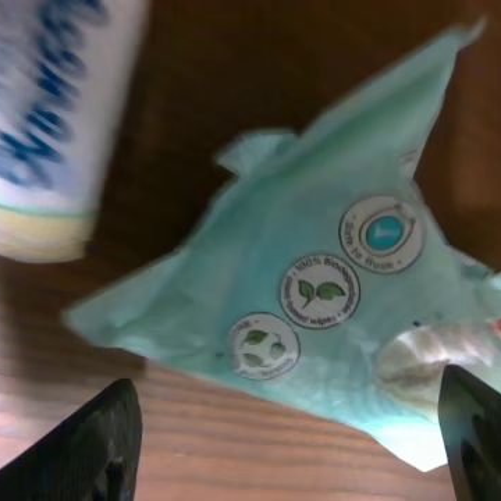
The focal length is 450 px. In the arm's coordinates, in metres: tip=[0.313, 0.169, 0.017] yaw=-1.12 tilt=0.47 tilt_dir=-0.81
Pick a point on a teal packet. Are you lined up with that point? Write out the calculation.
Teal packet: pixel (315, 305)
Spot straight below the gripper: (235, 358)
Gap right in the picture ≈ 0.005 m
Gap up in the picture ≈ 0.026 m
Picture right, in the arm's axes = (cos(yaw), sin(yaw)) = (cos(-1.12), sin(-1.12)) = (0.436, -0.900)
Picture up, in the arm's axes = (-sin(yaw), cos(yaw)) = (0.900, 0.436)
Move = gap right * picture right + gap up * picture up = 0.005 * (0.436, -0.900) + 0.026 * (0.900, 0.436) = (0.026, 0.007) m
Goal = tip + move = (0.313, 0.169) + (0.026, 0.007) = (0.339, 0.176) m
Distance to move = sqrt(0.026^2 + 0.007^2) = 0.027 m
Lined up (within 0.02 m)? 0.027 >= 0.02, so no
